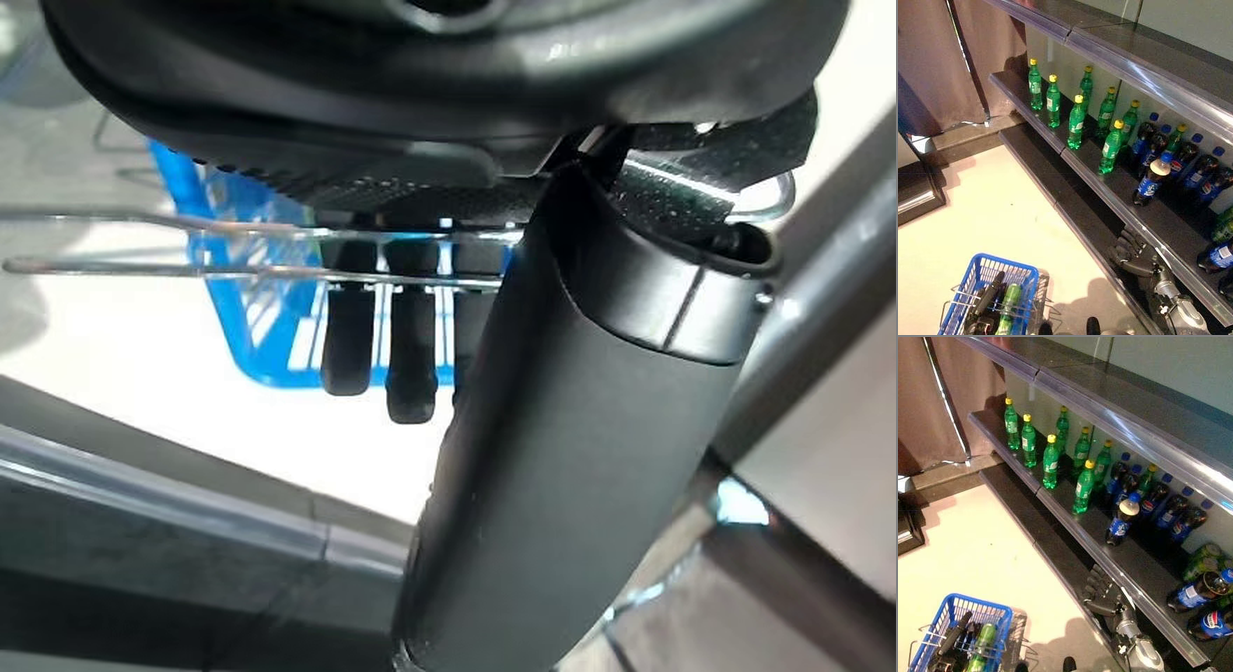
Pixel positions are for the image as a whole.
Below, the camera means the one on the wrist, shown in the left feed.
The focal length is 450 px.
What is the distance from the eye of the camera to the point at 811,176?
2.847ft

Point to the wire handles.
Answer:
[169,264]

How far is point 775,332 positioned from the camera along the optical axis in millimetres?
802

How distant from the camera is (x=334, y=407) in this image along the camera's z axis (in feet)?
2.353

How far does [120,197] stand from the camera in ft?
1.611
